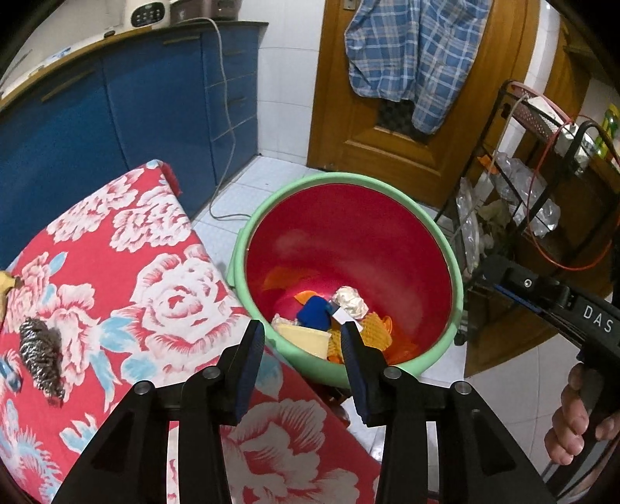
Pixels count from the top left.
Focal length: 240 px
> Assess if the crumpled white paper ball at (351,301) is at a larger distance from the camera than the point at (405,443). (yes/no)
Yes.
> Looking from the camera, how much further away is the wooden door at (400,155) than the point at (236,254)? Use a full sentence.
The depth of the wooden door at (400,155) exceeds that of the point at (236,254) by 76.5 cm.
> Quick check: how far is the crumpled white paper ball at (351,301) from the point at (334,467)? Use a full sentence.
Measured in 3D, the distance from the crumpled white paper ball at (351,301) to the point at (334,467) is 32.6 cm.
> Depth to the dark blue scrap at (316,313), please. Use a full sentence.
The dark blue scrap at (316,313) lies at roughly 40.0 cm from the camera.
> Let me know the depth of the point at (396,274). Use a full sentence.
The point at (396,274) has a depth from the camera of 35.1 cm.
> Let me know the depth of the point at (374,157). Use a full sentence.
The point at (374,157) lies at roughly 104.4 cm from the camera.
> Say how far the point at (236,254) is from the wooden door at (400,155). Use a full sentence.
Between the point at (236,254) and the wooden door at (400,155), the distance is 105.7 cm.
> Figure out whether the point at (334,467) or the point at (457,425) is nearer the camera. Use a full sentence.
Of the point at (457,425) and the point at (334,467), the camera is closer to the point at (457,425).
